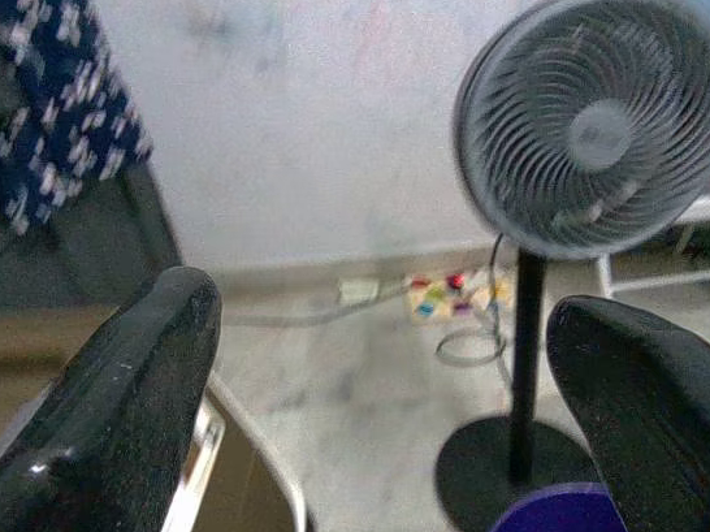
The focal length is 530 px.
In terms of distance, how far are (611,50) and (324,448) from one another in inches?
32.49

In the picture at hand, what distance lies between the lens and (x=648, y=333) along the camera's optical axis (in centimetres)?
7.6

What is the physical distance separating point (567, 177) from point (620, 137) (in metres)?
0.059

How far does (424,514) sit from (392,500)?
0.061m

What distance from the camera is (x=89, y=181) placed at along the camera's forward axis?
968 mm

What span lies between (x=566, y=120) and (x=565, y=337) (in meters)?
0.459

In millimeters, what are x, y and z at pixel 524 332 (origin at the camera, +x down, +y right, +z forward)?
(95, 241, 748)

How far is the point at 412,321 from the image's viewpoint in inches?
51.38

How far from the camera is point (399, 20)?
1.170 meters

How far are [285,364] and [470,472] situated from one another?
49.5 centimetres

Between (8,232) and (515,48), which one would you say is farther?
(8,232)

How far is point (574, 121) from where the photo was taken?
19.70 inches

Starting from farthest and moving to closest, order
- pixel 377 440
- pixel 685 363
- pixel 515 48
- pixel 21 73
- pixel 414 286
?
pixel 414 286 → pixel 377 440 → pixel 21 73 → pixel 515 48 → pixel 685 363

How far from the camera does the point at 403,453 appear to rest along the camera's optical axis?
99.5cm

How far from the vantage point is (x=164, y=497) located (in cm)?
7.7

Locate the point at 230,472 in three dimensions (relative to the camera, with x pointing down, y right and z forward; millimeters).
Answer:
(122, -73, 308)

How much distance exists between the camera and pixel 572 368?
0.095 meters

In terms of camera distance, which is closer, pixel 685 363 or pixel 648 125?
pixel 685 363

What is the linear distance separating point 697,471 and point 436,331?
1.225m

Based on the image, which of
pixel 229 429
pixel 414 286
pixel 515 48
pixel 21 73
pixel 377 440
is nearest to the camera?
pixel 229 429

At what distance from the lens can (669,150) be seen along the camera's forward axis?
0.514 m

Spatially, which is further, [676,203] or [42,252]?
[42,252]

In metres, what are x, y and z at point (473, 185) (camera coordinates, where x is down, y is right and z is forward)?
(-0.079, 0.117, 0.523)
